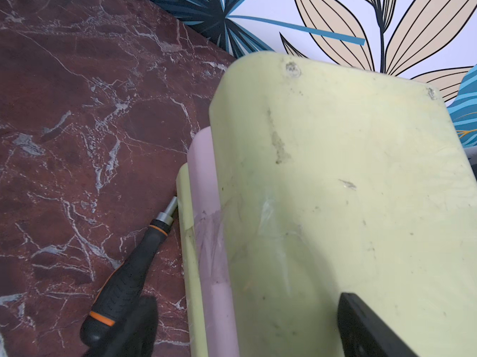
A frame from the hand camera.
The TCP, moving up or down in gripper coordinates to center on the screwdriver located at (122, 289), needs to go 116 millimetres down.
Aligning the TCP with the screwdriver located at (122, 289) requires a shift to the left.
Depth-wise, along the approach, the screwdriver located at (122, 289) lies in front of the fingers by 97 millimetres.
